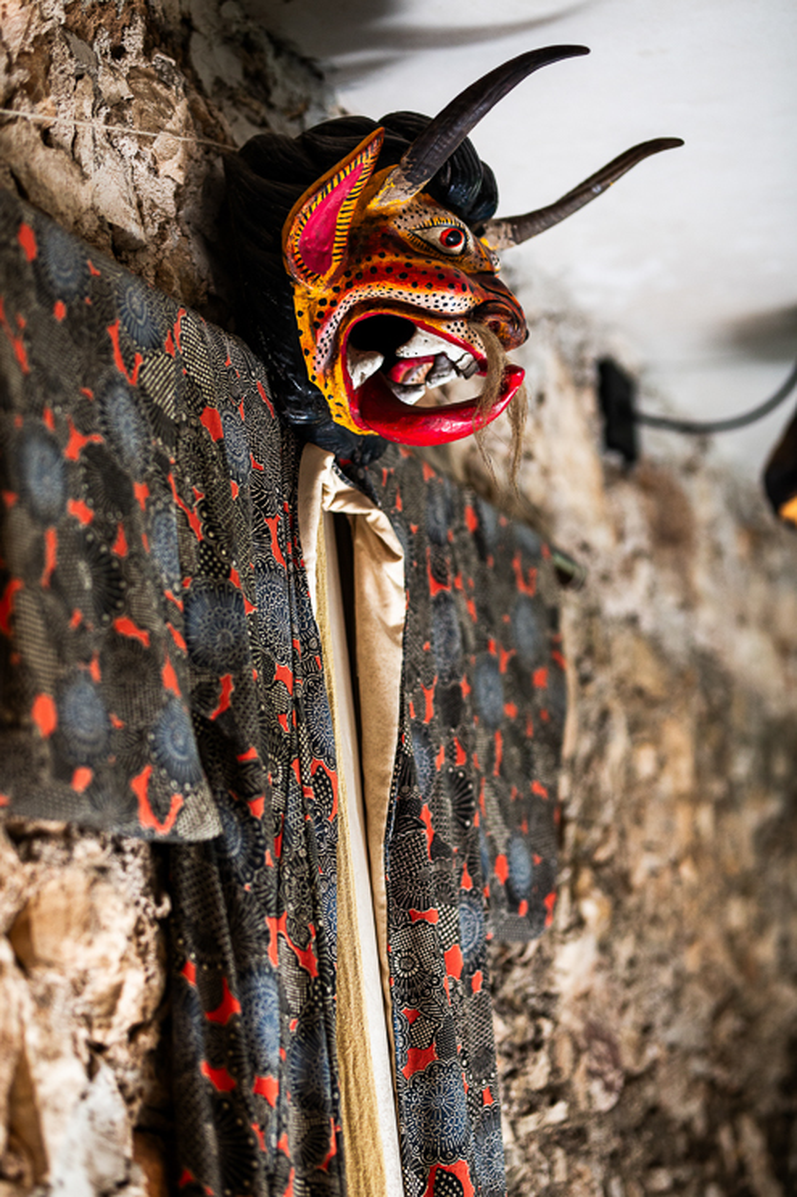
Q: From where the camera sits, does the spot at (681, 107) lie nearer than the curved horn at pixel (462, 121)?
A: No.
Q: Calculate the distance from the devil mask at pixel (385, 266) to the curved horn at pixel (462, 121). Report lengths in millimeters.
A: Around 137 mm.
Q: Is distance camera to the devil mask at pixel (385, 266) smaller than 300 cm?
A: Yes.
